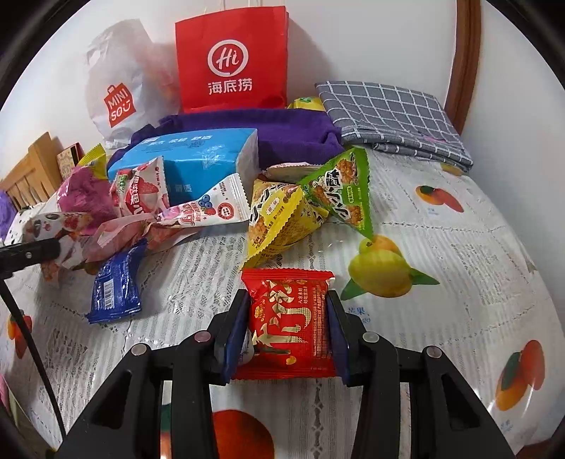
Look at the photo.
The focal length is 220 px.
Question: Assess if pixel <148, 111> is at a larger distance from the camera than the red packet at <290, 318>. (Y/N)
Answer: Y

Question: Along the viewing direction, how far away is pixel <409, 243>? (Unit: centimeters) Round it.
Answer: Pixel <409, 243> sits about 17cm away.

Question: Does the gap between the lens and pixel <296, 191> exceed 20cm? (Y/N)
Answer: N

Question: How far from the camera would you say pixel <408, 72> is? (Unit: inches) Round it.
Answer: I'd say 14in.

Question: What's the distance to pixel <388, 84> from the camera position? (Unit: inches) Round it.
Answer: Approximately 16in.

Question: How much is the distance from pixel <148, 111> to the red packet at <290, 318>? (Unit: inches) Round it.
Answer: Looks like 20in.

